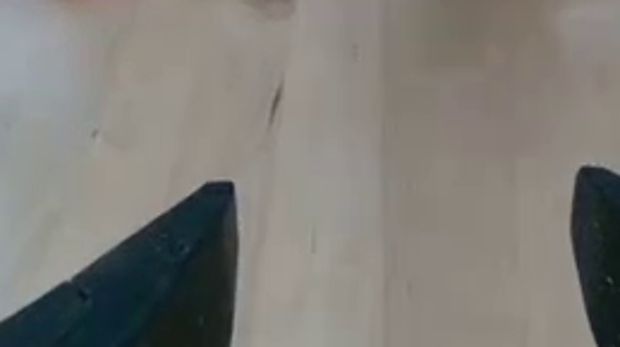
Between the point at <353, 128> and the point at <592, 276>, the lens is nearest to the point at <592, 276>.
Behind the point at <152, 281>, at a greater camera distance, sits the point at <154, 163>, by 27.8 cm.
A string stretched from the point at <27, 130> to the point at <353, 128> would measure 16.5 cm.
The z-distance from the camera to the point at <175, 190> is 34.0 cm.
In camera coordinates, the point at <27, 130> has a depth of 38.7 cm.
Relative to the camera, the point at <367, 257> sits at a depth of 29.8 cm.
